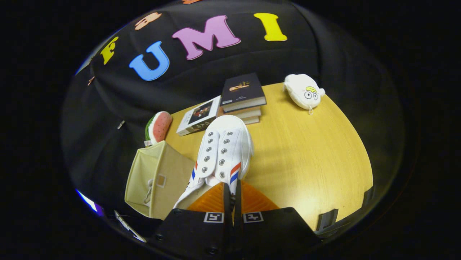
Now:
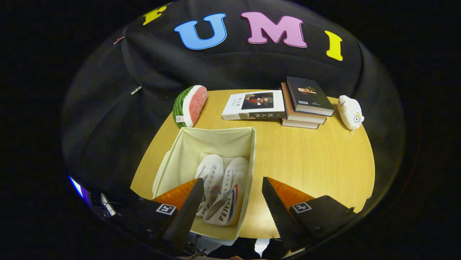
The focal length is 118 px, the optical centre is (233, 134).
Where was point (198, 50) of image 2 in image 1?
[153, 80]
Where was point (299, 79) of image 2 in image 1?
[238, 77]
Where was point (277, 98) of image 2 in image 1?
[214, 104]
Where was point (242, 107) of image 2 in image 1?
[189, 122]
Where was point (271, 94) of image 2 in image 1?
[211, 102]
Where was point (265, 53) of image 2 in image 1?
[207, 64]
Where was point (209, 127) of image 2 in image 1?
[171, 144]
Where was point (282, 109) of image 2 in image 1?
[214, 114]
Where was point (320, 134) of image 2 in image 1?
[265, 126]
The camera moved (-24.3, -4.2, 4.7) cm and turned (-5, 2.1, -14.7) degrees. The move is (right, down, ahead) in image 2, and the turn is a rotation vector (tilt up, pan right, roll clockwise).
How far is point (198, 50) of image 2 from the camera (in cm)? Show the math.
Match in image 1: (153, 80)
Lens distortion: too large to triangulate
Depth by eye ≈ 50.8 cm
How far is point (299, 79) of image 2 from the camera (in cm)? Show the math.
Match in image 1: (238, 77)
Lens distortion: too large to triangulate
Depth by eye ≈ 47.9 cm
